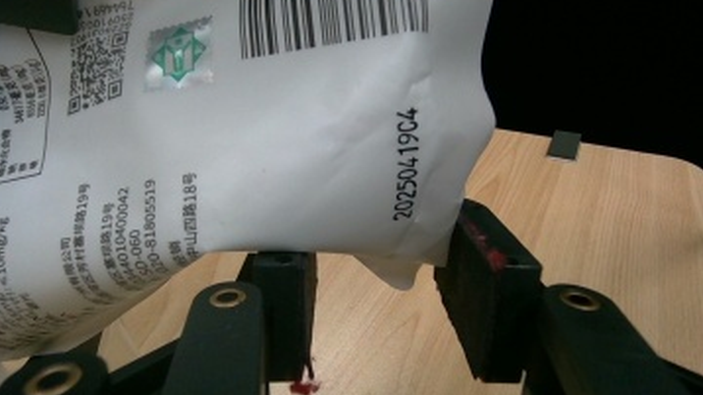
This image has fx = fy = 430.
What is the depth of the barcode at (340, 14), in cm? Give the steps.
Actual size ≈ 3.1 cm
Edge pixels: (240, 14), (427, 14)
Size in pixels = 427 − 240 = 187 px
Distance from the camera = focal length × actual size ÷ size in pixels = 430 × 3.1 ÷ 187 = 7.1 cm
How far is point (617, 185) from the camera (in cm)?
29.4
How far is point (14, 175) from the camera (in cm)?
7.5
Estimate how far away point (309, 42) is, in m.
0.068
